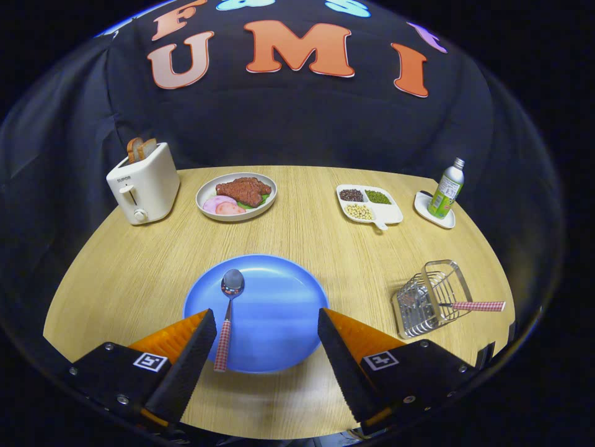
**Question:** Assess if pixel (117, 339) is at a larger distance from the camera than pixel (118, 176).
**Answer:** No.

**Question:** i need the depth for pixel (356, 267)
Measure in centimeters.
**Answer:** 34.4

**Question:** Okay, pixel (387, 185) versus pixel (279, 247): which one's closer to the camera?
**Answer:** pixel (279, 247)

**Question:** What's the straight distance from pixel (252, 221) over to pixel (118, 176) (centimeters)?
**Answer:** 32.6

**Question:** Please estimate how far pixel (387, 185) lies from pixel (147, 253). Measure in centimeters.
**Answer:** 67.7

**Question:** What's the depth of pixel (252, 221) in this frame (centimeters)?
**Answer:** 42.8

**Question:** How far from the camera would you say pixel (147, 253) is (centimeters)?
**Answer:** 32.4

